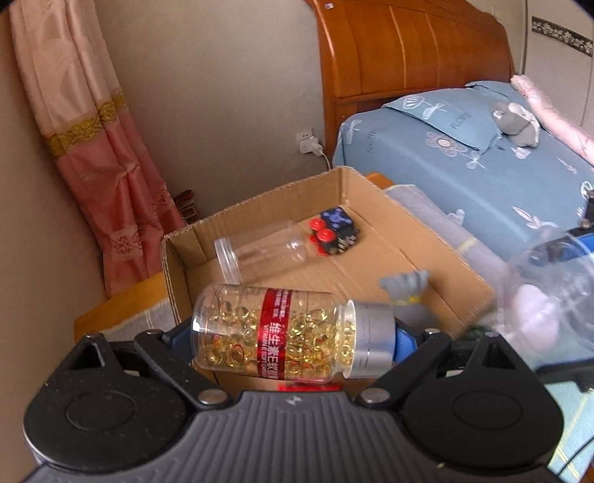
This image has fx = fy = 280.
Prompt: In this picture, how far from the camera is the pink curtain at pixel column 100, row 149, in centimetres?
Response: About 47.8 cm.

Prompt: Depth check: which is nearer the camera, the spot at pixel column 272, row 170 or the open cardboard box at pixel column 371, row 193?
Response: Pretty sure it's the open cardboard box at pixel column 371, row 193.

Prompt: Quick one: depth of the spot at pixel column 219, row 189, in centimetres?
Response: It's roughly 107.8 cm from the lens.

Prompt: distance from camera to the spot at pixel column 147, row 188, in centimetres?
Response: The depth is 66.8 cm.

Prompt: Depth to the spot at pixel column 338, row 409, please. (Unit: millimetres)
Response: That's 55 mm.

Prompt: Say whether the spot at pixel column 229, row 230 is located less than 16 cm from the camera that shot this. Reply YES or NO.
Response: NO

